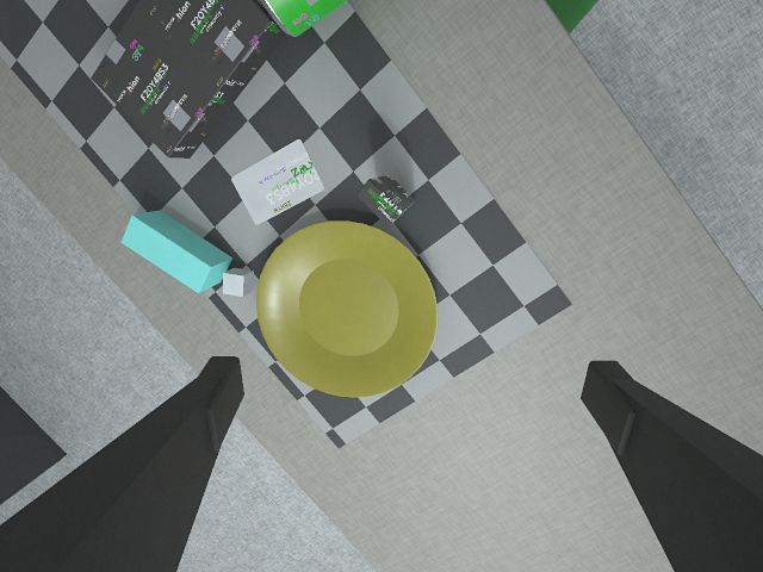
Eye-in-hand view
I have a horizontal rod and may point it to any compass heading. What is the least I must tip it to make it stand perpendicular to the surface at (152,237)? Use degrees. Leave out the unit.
89
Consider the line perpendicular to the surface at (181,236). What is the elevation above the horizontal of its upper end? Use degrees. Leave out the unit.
0
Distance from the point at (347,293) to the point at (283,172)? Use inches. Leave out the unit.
5
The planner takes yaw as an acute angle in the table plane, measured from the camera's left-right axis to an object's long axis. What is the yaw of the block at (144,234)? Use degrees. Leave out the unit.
32
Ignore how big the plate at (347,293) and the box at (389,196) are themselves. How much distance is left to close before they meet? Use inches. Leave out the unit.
1
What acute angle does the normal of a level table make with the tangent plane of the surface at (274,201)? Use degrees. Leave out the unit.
90
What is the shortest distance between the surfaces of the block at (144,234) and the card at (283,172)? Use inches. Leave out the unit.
2
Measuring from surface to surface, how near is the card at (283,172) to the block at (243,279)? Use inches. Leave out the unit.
2
